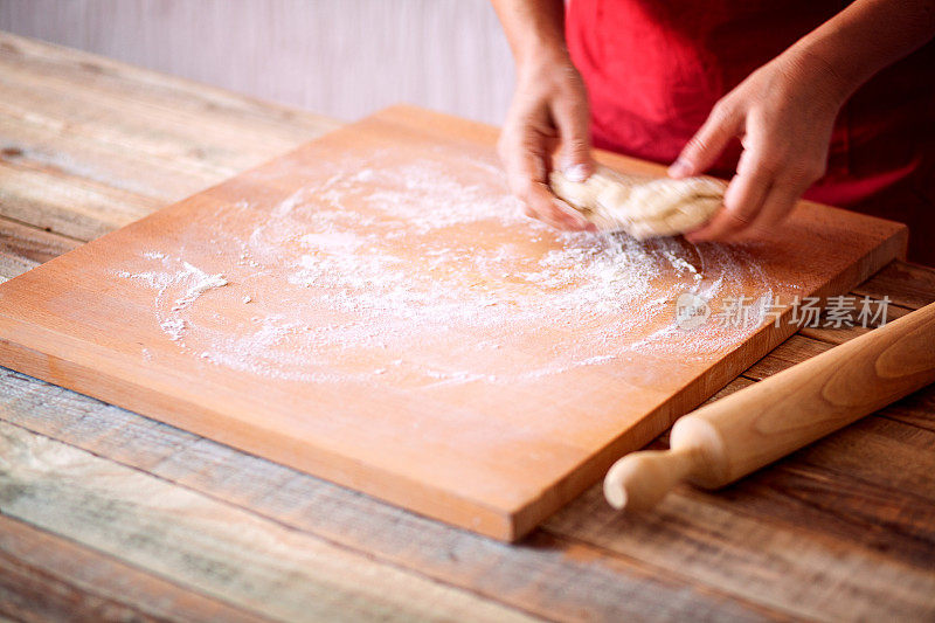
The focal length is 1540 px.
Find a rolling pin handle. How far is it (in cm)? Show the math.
Location: (648, 477)
Opposite edges: (604, 496), (699, 454)
Size in pixels = √((699 - 604)² + (496 - 454)²) = 104 px
Real size ≈ 6.8 cm
Distance = focal length × real size / size in pixels = 1540 × 6.8 / 104 = 100.7 cm
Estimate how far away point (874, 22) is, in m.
1.30
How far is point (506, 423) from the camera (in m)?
1.10
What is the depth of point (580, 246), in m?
1.35
